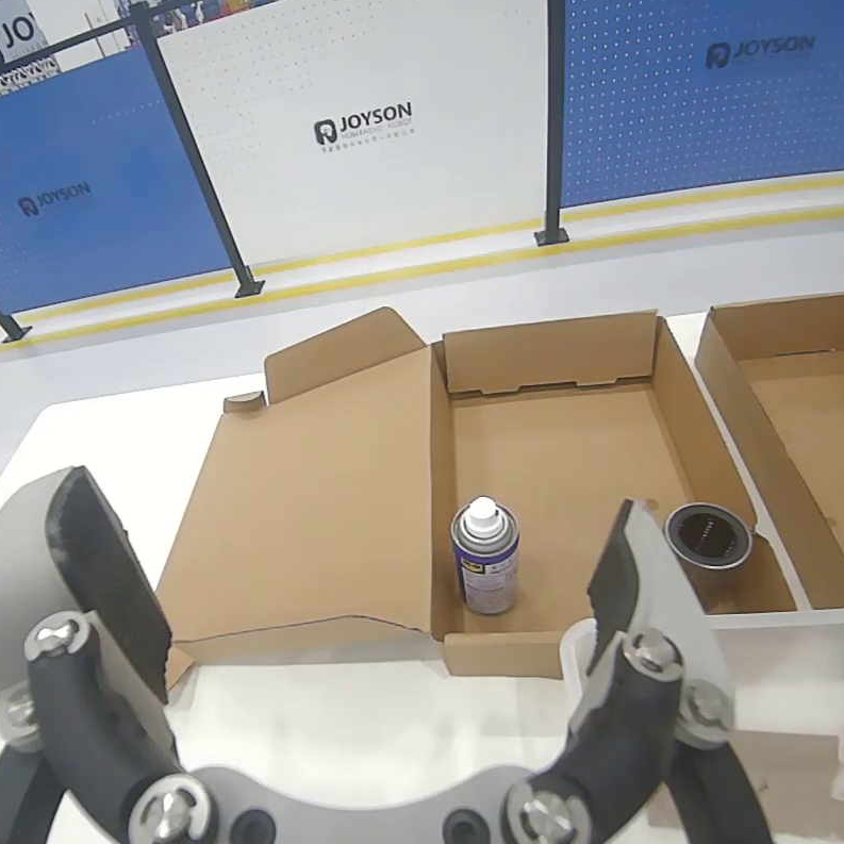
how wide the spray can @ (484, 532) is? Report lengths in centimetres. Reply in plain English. The span of the spray can @ (484, 532) from edge to edge is 3.9 cm.
